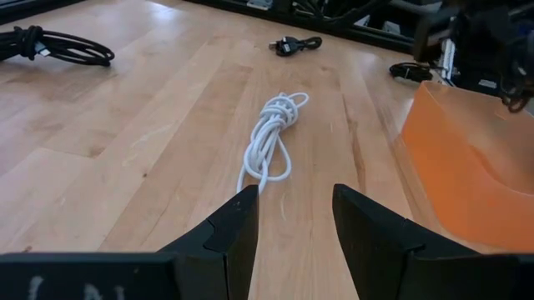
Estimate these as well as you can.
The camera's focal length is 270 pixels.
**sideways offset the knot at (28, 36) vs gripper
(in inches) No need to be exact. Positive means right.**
-11

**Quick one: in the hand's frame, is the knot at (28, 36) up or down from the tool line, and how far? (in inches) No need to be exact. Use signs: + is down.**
-3

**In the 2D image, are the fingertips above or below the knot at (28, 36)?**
below

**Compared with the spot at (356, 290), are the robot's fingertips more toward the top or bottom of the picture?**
top

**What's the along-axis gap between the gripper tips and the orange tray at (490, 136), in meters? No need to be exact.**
0.22

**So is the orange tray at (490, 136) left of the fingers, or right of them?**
right

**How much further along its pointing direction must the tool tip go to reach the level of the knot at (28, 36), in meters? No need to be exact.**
0.21

